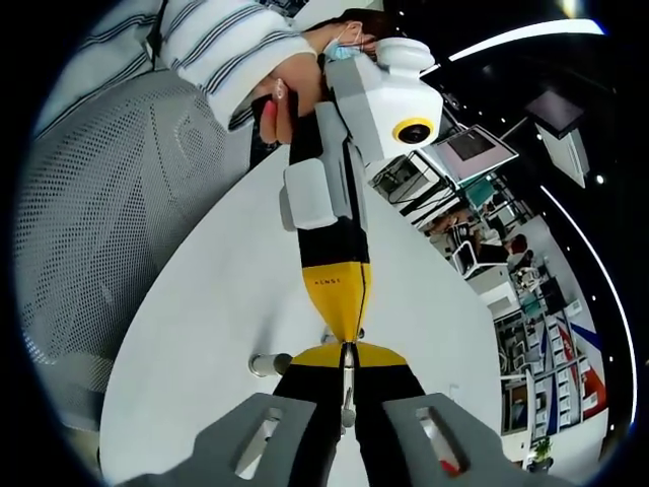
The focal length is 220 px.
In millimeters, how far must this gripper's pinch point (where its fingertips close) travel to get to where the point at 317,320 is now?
145

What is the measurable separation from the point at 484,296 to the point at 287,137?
3.651 m

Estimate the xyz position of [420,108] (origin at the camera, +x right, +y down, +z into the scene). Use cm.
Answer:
(4.9, -8.3, 10.0)

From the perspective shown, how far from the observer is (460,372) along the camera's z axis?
428mm

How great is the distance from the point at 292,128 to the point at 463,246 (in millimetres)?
2303

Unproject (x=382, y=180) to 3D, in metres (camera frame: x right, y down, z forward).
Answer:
(0.556, -0.844, 2.517)

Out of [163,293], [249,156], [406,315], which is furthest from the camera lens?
[406,315]

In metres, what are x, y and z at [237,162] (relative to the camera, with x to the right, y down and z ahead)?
(-0.152, -0.131, 0.284)

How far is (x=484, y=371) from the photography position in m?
0.536

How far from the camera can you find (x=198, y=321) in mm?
172

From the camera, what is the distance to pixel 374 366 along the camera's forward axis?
0.266 ft

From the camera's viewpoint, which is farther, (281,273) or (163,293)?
(281,273)

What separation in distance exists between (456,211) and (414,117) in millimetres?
2336

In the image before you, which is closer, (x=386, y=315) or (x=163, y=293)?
(x=163, y=293)

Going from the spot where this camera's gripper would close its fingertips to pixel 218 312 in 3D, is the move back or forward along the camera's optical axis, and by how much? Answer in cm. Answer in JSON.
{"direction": "forward", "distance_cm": 6.5}

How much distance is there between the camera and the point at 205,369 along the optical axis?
152 millimetres

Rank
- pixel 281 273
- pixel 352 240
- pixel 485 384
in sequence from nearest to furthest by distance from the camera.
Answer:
pixel 352 240, pixel 281 273, pixel 485 384

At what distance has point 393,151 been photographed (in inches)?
5.73

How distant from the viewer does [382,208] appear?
54.9cm

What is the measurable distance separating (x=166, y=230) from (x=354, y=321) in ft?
0.793

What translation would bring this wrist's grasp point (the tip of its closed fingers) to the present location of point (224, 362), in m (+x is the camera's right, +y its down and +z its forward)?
(-0.115, 0.050, 0.043)

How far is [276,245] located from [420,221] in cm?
200.5

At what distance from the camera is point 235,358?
178 millimetres

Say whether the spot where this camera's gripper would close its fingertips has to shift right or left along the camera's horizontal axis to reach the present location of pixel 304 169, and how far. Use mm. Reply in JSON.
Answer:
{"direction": "left", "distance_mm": 19}

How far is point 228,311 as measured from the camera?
0.650 ft

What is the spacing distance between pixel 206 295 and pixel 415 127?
23.6 cm

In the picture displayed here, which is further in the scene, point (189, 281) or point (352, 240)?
point (189, 281)
